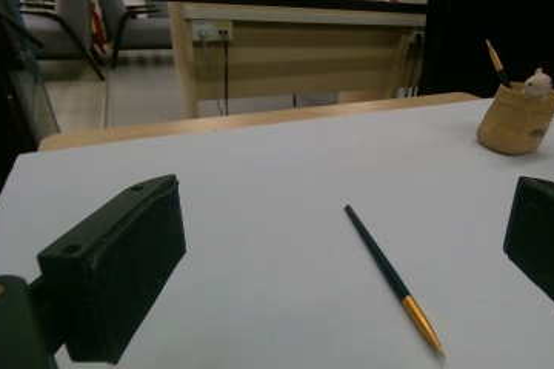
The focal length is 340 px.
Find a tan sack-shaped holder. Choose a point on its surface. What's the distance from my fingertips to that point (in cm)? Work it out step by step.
Where the fingertips would meet: pixel (338, 190), depth ≈ 11.2 cm
Tan sack-shaped holder: pixel (519, 117), depth ≈ 40.9 cm
Ahead = object depth - fingertip depth = 40.9 - 11.2 = 29.7 cm
Right of the fingertips ≈ 24.9 cm
Down from the fingertips ≈ -8.5 cm
Total distance = √(ahead² + right² + down²) = √(29.7² + 24.9² + (-8.5)²) = 39.7 cm
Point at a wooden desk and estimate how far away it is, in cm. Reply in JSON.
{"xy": [291, 46], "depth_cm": 164.8}
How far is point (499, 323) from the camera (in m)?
0.210
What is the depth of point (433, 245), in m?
0.270
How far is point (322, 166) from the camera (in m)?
0.371
